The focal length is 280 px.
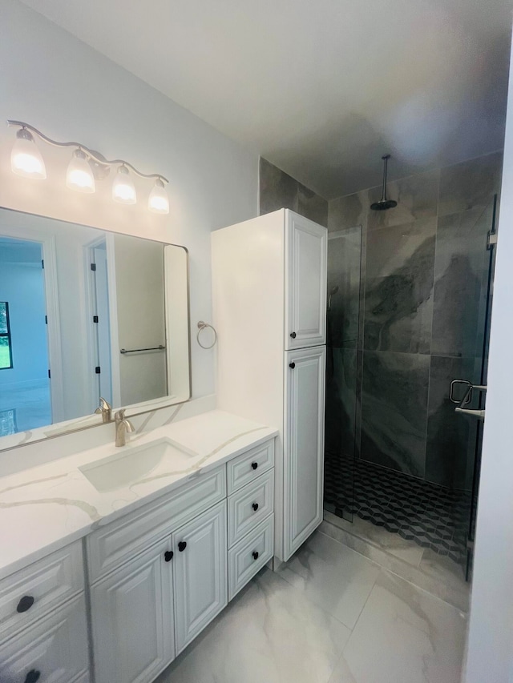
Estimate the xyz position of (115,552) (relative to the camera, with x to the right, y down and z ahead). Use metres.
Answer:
(-0.45, 0.68, 0.91)

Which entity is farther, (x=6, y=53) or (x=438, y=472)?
(x=438, y=472)

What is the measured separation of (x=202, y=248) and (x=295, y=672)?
2.05 metres

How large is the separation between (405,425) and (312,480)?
1196 mm

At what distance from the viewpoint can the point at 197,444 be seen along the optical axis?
1.34 m

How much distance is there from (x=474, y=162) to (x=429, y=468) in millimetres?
2388

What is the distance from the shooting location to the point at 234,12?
1.08 meters

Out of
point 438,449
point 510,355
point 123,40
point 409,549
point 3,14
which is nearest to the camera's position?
point 510,355

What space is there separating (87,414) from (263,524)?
105 centimetres

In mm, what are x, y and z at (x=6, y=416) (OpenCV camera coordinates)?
(-934, 281, 1055)

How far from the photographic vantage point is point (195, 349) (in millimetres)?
1719

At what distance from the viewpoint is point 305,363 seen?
162cm

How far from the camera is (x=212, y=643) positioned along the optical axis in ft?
4.07

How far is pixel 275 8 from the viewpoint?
1068 millimetres

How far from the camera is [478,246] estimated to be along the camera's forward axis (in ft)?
6.29

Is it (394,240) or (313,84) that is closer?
(313,84)

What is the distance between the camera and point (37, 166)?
105cm

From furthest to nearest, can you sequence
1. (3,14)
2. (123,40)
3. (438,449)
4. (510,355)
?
(438,449) > (123,40) > (3,14) > (510,355)

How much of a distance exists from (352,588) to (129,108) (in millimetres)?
2687

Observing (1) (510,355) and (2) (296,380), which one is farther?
(2) (296,380)

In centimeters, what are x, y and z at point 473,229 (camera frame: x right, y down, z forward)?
(156, -81, 203)

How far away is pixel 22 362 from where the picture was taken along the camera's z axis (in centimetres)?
114

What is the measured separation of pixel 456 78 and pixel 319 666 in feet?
8.83
